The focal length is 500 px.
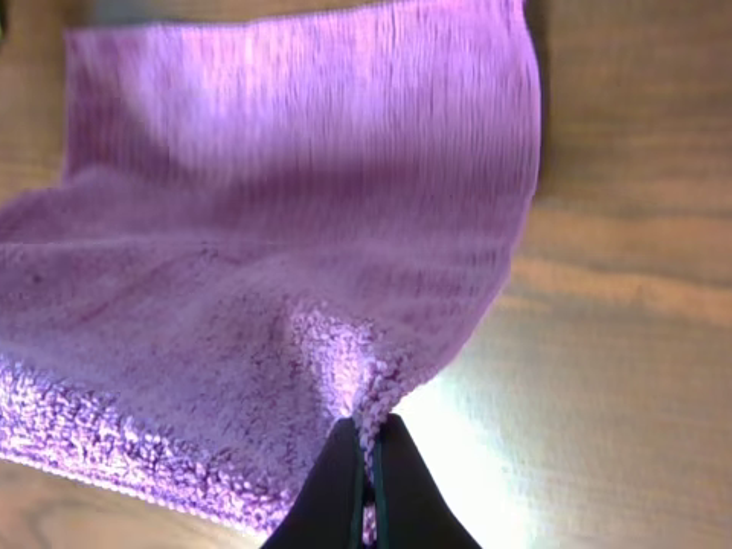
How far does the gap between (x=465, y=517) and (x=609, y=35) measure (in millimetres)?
244

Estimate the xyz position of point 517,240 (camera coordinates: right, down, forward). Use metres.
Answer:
(0.073, -0.016, 0.238)

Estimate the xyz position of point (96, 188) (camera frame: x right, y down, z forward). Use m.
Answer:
(-0.178, -0.057, 0.322)

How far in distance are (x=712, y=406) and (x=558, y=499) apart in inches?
3.22

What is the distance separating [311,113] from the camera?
0.273 metres

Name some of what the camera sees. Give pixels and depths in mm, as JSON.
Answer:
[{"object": "cloth", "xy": [288, 243], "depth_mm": 267}]

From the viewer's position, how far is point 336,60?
26.5 centimetres

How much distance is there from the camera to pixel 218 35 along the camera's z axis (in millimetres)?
293

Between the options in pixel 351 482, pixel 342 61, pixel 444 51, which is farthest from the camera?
pixel 342 61

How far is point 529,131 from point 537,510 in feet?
0.608

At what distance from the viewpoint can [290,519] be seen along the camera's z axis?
63 millimetres

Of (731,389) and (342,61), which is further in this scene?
(342,61)

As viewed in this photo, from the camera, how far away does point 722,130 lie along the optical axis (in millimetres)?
207

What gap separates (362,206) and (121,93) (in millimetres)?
189

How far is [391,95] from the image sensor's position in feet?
0.838

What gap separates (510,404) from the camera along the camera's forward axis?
0.813ft

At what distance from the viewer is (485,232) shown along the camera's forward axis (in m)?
0.241

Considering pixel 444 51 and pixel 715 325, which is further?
pixel 444 51
